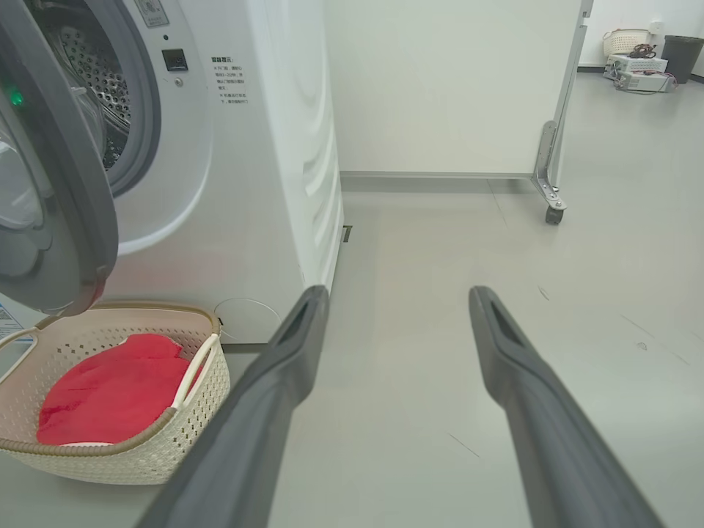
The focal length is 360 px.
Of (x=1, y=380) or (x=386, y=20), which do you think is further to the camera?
(x=386, y=20)

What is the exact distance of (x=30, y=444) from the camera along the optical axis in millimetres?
381

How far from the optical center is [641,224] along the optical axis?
89.6cm

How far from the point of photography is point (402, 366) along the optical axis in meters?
0.59

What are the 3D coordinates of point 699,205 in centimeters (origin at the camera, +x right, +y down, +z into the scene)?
(102.0, -17.2, 95.3)

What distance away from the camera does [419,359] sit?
0.60 meters

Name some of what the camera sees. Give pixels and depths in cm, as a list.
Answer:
- cream basket (143, 454): 39.3 cm
- washing machine (260, 182): 42.8 cm

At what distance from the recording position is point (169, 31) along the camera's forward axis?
0.35 metres

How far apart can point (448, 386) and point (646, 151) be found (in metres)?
1.38

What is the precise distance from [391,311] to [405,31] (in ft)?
2.11

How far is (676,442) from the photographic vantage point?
17.86 inches

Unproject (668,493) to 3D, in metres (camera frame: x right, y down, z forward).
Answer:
(0.393, 0.288, 0.404)

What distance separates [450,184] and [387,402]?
31.31 inches

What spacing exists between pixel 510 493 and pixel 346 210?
766mm

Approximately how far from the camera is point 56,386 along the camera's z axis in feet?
1.65

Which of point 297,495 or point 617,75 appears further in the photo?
point 617,75

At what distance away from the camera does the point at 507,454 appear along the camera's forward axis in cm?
46.4

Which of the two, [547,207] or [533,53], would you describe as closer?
[533,53]
